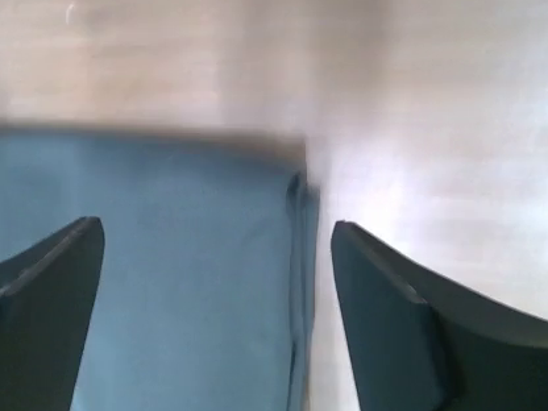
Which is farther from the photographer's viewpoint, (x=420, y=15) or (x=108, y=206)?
(x=108, y=206)

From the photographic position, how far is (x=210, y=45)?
220 millimetres

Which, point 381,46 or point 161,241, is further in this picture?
point 161,241

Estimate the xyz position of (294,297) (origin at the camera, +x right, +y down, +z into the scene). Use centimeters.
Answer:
(0.9, 4.2, 24.4)

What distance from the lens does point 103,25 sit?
0.228 meters

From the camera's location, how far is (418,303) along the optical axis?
0.285 ft

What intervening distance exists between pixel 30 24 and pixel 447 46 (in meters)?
0.192

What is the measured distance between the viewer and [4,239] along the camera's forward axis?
0.898 ft

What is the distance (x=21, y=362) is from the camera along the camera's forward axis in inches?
3.40

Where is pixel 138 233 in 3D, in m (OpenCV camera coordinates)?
(-0.066, 0.014, 0.248)

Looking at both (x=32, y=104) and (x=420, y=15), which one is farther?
(x=32, y=104)

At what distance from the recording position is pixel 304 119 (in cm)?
22.2

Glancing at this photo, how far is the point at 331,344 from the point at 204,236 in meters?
0.087

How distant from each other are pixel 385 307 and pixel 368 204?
135 mm

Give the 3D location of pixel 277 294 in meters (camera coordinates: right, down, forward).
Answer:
(0.001, 0.041, 0.243)

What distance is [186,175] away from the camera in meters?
0.232

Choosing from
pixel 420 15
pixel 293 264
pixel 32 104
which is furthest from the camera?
pixel 32 104

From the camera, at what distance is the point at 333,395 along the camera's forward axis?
0.920ft

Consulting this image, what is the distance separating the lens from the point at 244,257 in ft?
0.770

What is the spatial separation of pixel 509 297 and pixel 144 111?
182mm

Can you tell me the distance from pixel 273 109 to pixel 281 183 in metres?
0.033

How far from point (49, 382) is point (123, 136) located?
0.167 metres

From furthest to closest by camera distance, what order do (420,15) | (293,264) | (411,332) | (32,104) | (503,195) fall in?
(32,104) → (293,264) → (503,195) → (420,15) → (411,332)
